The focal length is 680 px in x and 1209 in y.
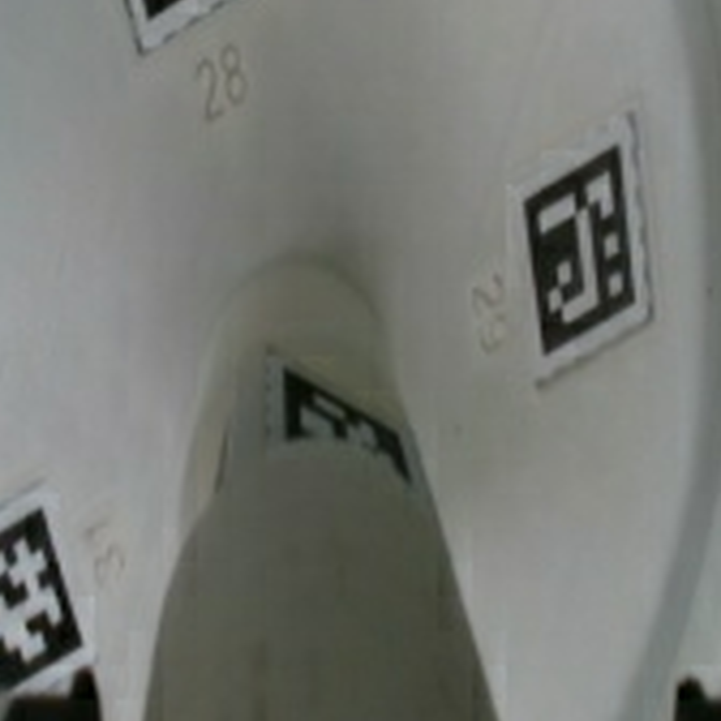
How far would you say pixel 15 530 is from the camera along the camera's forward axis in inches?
5.46

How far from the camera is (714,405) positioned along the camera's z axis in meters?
0.15

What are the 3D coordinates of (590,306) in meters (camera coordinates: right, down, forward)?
(0.049, -0.006, 0.145)

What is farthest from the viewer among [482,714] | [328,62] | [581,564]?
[581,564]

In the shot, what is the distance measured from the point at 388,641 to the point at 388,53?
0.272ft

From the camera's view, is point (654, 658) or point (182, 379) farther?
point (654, 658)

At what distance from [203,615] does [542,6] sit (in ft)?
0.32

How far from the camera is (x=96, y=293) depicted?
0.435 feet

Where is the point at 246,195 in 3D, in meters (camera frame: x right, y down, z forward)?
(-0.022, -0.018, 0.133)

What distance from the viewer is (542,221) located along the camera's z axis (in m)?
0.14

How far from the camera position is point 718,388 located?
0.494ft

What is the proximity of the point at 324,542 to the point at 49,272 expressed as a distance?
84 mm

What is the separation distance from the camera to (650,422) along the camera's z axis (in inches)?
5.97

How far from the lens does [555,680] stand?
16.1 cm

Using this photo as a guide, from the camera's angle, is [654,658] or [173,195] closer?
[173,195]

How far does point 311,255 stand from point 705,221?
0.270 feet

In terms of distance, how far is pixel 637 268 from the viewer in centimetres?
14.5

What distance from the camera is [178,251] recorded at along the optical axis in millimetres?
133

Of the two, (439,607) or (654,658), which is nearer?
(439,607)

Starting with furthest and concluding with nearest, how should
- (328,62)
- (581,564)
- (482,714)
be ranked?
(581,564) → (328,62) → (482,714)

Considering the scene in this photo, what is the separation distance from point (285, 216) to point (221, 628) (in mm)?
74

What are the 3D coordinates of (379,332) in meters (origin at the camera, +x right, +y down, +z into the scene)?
(0.004, -0.003, 0.140)

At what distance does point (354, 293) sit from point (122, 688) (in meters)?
0.07
